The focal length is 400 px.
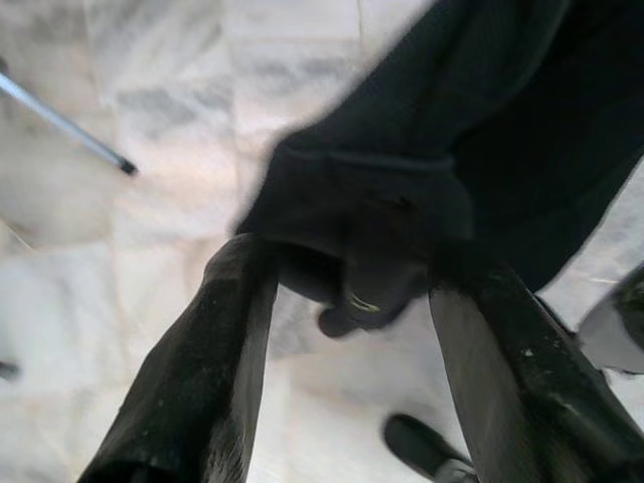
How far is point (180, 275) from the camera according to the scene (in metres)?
0.74

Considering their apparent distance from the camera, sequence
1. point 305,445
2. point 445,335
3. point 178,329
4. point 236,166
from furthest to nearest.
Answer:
point 236,166 → point 305,445 → point 445,335 → point 178,329

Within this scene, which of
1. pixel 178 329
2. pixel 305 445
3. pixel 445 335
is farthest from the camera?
pixel 305 445

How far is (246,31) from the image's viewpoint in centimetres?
83.1

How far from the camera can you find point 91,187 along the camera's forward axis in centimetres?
80.0

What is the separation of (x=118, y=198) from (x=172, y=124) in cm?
18.2

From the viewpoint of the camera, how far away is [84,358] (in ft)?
2.38

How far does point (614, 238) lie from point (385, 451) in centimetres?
51.5

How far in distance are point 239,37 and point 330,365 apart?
2.227 ft

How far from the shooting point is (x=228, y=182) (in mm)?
763

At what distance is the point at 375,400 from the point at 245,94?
62.4cm

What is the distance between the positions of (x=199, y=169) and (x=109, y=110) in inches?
9.84

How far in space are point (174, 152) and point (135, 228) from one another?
16.7 cm

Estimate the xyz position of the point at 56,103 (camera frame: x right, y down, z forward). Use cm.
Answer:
(-55.5, -30.4, 84.3)

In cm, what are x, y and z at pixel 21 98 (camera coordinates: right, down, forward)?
(-49.6, -24.8, 66.5)

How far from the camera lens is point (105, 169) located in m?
0.80

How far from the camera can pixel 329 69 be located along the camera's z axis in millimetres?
796

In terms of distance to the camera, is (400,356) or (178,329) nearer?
(178,329)

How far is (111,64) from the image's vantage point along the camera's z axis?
2.777 feet

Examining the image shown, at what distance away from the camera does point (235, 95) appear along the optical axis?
31.59 inches

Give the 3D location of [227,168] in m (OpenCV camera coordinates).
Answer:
(-0.175, -0.149, 0.770)

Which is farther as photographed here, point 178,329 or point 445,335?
point 445,335

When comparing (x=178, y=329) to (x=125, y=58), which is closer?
(x=178, y=329)
